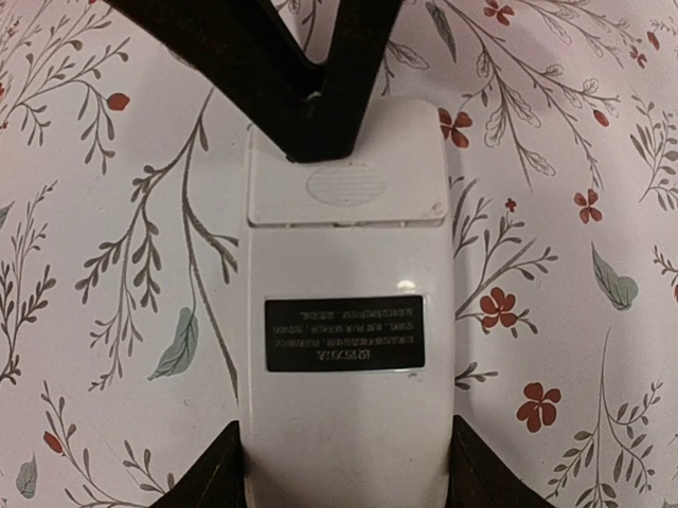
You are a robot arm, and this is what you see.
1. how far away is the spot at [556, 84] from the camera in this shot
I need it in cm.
10.8 cm
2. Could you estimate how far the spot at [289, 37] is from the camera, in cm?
8.8 cm
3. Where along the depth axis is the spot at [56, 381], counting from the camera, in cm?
9.8 cm
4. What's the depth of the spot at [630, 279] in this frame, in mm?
100 mm
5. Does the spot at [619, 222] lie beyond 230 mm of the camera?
No
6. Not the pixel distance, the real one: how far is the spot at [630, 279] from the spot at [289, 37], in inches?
5.4 in
